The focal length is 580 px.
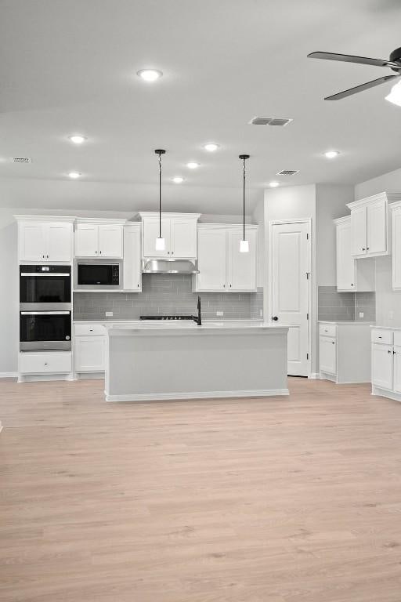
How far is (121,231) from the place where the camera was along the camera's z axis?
897cm

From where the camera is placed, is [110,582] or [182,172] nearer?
[110,582]

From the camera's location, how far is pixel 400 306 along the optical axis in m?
7.65

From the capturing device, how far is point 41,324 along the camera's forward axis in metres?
8.49

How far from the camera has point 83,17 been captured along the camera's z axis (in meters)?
3.61

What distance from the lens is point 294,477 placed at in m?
3.93

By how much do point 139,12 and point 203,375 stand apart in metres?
4.37

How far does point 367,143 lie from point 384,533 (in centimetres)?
471

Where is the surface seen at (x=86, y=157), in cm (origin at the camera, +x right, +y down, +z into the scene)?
(-139, -176, 714)

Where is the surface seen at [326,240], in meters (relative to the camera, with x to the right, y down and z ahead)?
(1.89, -0.91, 8.80)

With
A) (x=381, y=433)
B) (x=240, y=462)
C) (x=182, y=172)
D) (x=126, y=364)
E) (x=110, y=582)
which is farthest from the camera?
(x=182, y=172)

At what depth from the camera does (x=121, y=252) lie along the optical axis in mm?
8977

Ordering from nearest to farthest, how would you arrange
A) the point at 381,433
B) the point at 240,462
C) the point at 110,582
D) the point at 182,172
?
the point at 110,582, the point at 240,462, the point at 381,433, the point at 182,172

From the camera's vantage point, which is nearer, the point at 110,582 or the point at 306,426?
the point at 110,582

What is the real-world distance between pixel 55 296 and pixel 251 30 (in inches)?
221

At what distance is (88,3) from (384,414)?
15.5 ft

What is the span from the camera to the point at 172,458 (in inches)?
174

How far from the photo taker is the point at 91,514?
3.27 meters

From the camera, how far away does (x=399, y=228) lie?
6.98m

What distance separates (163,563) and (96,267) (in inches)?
262

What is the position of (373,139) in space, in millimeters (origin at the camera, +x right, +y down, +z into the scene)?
(1897, -1760, 6387)

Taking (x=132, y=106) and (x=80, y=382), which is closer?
(x=132, y=106)

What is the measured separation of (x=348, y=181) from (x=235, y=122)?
3.35 meters
